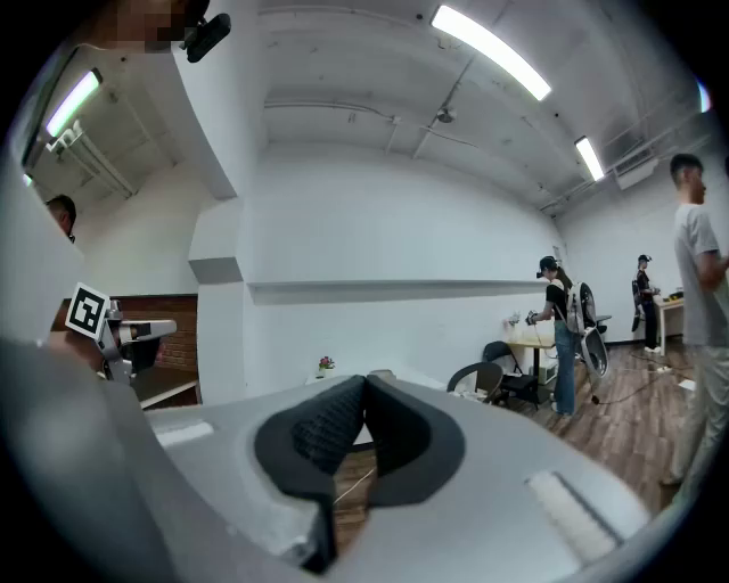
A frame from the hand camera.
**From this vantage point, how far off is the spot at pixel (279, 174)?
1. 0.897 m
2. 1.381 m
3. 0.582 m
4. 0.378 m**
2

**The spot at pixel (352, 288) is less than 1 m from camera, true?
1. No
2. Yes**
1

